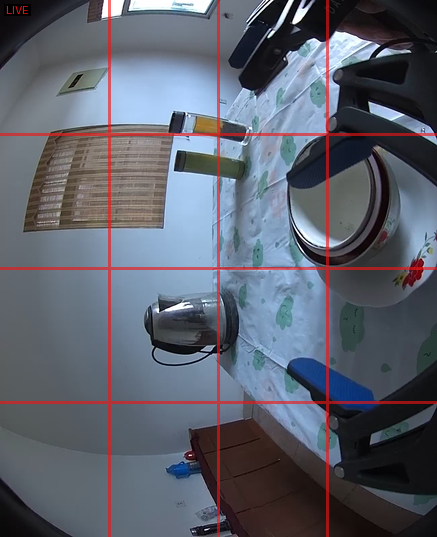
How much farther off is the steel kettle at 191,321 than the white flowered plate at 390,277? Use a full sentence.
The extra depth of the steel kettle at 191,321 over the white flowered plate at 390,277 is 1.3 feet.

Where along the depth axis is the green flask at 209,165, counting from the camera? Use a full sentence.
The camera depth at the green flask at 209,165 is 1.6 feet.

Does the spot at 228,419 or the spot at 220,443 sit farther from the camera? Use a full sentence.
Of the pair the spot at 228,419 and the spot at 220,443, the one farther out is the spot at 228,419.

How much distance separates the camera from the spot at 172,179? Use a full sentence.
The spot at 172,179 appears at a camera distance of 5.7 feet.

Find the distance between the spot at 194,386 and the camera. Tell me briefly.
The depth of the spot at 194,386 is 6.0 feet.

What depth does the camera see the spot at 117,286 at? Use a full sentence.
The camera is separated from the spot at 117,286 by 5.2 feet.

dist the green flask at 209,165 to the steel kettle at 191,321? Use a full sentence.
Going straight from the green flask at 209,165 to the steel kettle at 191,321 covers 1.4 feet.

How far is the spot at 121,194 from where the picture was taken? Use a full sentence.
Along the camera's viewing axis, the spot at 121,194 is 5.3 feet out.

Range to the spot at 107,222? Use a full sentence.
Looking through the camera, the spot at 107,222 is about 5.2 feet away.

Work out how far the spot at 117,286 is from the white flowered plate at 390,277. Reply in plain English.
Straight-line distance, the spot at 117,286 to the white flowered plate at 390,277: 5.9 feet.

